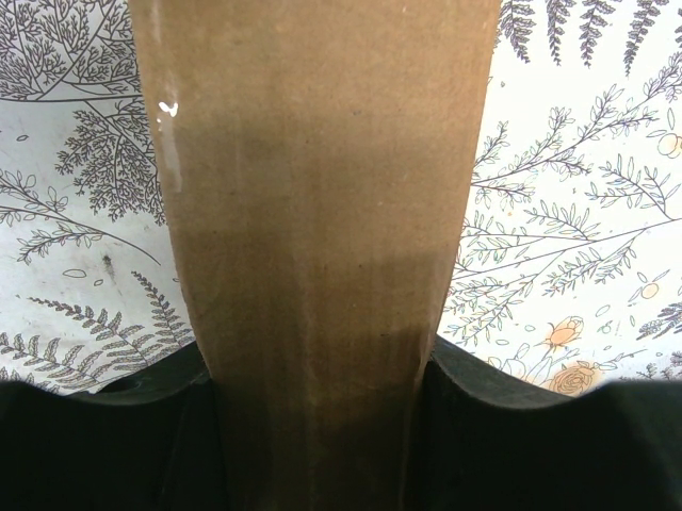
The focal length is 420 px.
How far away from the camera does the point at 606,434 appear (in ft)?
0.118

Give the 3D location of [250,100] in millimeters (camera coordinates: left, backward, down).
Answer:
(14, -69, -26)

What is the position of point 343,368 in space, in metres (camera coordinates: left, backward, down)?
(-0.002, -0.089, 0.023)

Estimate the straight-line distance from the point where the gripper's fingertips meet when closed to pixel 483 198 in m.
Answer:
0.083

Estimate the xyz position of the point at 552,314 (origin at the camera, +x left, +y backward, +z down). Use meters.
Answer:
(-0.112, -0.211, 0.028)

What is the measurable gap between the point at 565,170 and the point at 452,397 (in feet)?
0.480

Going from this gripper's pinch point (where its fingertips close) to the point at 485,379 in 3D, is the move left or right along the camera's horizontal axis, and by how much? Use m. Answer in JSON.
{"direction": "right", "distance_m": 0.030}

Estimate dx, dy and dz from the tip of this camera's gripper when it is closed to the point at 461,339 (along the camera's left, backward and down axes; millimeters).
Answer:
(-66, -60, 22)

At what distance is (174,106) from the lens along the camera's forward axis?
7.1cm

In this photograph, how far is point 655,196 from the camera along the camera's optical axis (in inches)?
7.40

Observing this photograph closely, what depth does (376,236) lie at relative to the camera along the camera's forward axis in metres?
0.080

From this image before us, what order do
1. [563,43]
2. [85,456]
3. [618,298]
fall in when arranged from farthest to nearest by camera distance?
[618,298] > [563,43] > [85,456]

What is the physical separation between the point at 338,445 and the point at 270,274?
4.5cm

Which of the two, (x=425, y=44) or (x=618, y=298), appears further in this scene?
(x=618, y=298)

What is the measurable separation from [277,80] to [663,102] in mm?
179

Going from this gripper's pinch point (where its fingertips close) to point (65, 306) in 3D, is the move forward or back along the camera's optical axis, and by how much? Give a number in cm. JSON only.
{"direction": "forward", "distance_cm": 2.4}

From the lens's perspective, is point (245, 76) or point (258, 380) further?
point (258, 380)

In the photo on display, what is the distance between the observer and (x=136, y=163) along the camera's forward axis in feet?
0.499

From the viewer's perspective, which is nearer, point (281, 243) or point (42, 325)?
point (281, 243)

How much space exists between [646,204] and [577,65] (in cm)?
7.7

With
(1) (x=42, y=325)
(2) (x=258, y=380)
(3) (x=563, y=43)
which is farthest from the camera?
(1) (x=42, y=325)

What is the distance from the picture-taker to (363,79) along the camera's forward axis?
0.229ft

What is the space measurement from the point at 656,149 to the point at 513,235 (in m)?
0.070

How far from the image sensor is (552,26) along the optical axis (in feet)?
0.492

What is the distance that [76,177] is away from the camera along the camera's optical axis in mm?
151

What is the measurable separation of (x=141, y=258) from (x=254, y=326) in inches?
4.11

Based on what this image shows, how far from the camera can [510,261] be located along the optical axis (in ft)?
0.632
